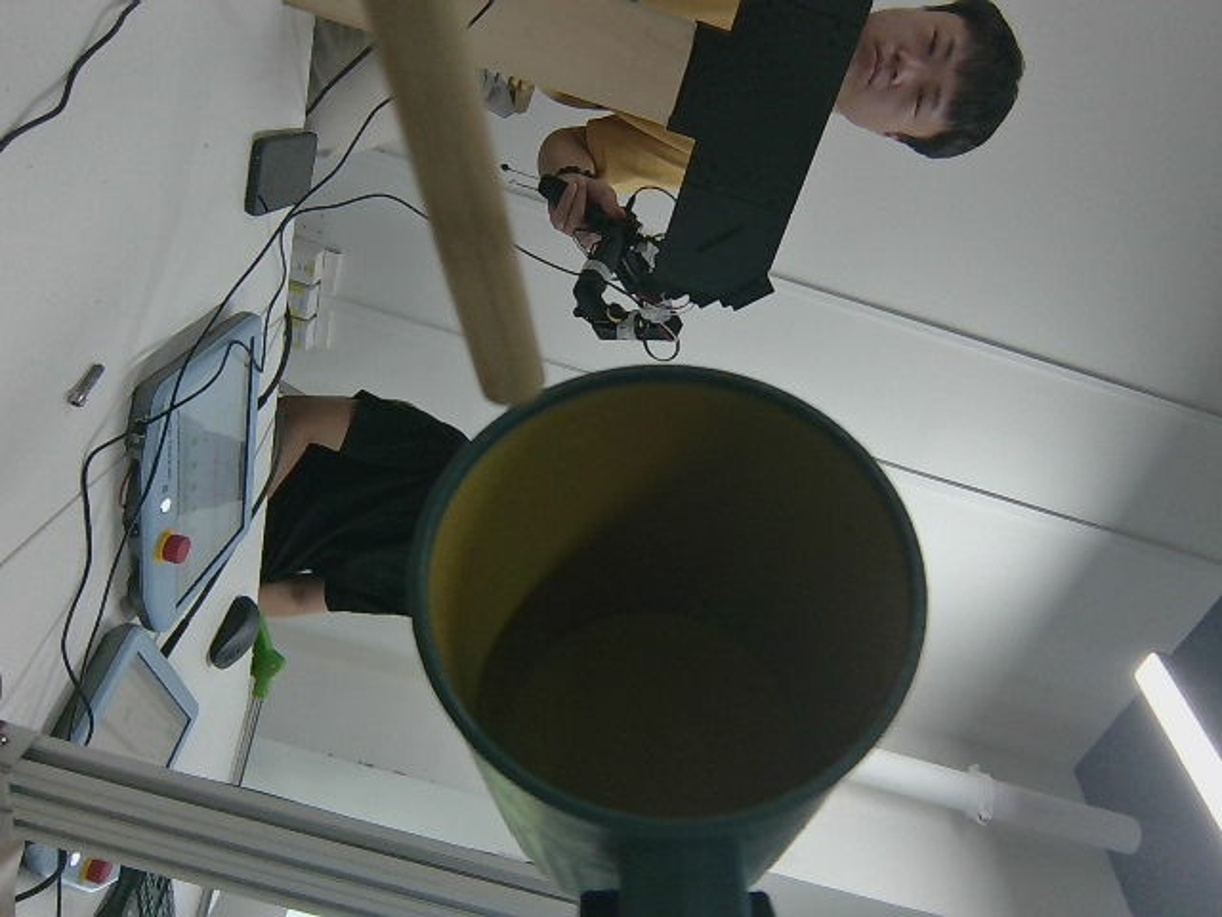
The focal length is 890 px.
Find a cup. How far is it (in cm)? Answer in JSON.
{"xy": [680, 730], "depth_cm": 18.6}
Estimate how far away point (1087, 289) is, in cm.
227.6
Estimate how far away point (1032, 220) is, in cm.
221.4
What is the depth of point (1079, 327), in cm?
231.8
